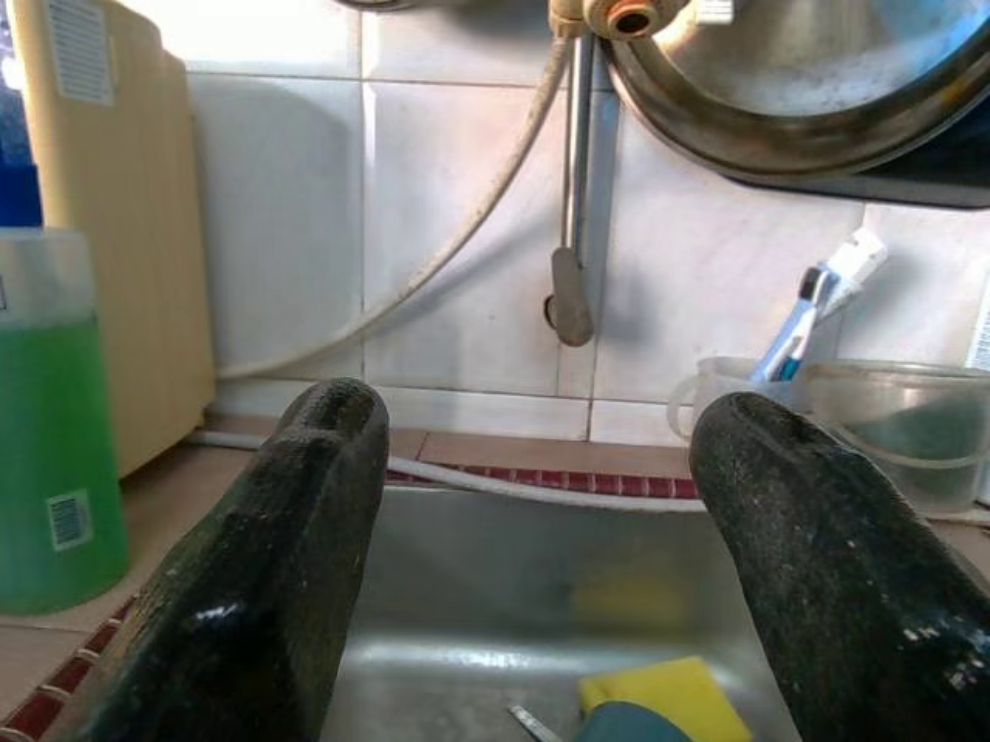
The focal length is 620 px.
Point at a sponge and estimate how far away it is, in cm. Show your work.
Location: (659, 690)
Edge pixels: (582, 699), (727, 699)
Span in the image = 727 - 582 = 145 px
Physical span ≈ 10.2 cm
Distance = focal length · physical span / span in the image = 620 · 10.2 / 145 = 43.6 cm
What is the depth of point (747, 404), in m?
0.095
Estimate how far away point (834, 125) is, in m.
0.395
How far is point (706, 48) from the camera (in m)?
0.397
